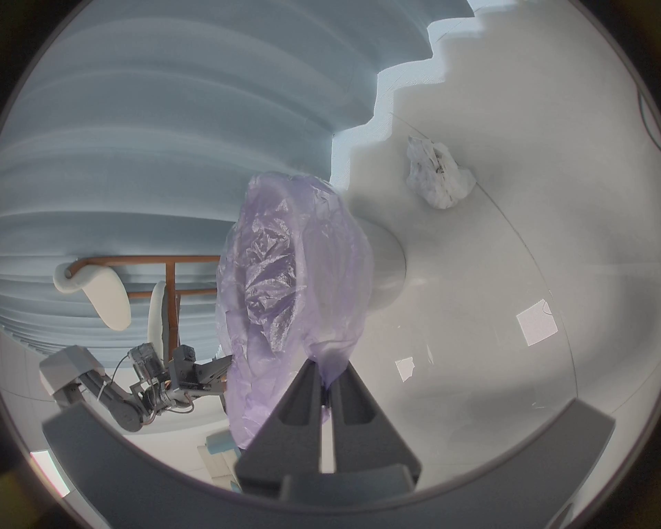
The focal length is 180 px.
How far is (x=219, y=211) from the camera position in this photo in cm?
40.3

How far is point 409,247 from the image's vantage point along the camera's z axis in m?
0.308

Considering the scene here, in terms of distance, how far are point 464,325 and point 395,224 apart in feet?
0.712

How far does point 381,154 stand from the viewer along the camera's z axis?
34.9 centimetres

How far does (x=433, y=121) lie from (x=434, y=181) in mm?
171

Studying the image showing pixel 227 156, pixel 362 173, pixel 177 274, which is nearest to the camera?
pixel 227 156

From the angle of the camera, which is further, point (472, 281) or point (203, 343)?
point (203, 343)

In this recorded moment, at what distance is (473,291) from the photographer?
0.737 feet

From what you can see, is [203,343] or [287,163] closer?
[287,163]

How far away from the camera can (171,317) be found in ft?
1.514

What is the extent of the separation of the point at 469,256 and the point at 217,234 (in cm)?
61.5

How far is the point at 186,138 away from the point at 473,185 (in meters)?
0.483

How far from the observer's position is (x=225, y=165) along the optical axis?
37.3 cm

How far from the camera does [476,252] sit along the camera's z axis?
0.731 feet

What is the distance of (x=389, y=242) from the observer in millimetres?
304

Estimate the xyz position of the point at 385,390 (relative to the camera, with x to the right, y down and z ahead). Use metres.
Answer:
(0.118, 0.272, 0.326)

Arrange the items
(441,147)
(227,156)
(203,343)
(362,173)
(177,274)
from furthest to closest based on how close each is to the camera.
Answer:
(203,343) > (177,274) > (362,173) > (227,156) > (441,147)

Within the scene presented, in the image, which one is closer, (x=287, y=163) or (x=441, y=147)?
(x=441, y=147)

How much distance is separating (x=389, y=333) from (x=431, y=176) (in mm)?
287

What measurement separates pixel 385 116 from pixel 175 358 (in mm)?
642

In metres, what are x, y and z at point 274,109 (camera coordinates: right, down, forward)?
(-0.121, -0.338, 0.303)

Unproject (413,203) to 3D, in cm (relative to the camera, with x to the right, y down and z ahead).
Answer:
(15.3, -11.1, 29.9)

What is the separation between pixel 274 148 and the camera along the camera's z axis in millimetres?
327
